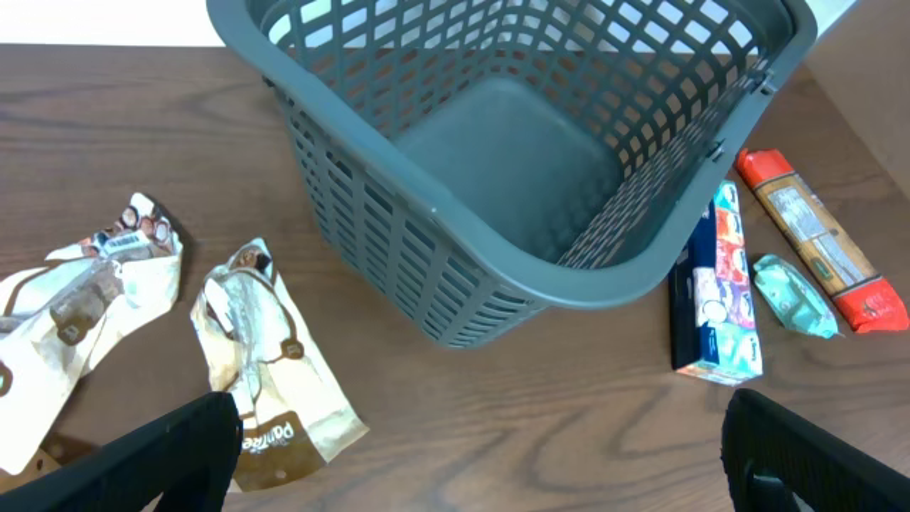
Q: What lateral correction lines the TCP up with the beige snack packet at 266,363?
A. 17.2cm right B. 17.2cm left
A: B
Q: Would the gripper still be short of the beige snack packet at 266,363 after advancing 20cm in the direction it points?
A. Yes B. No
A: A
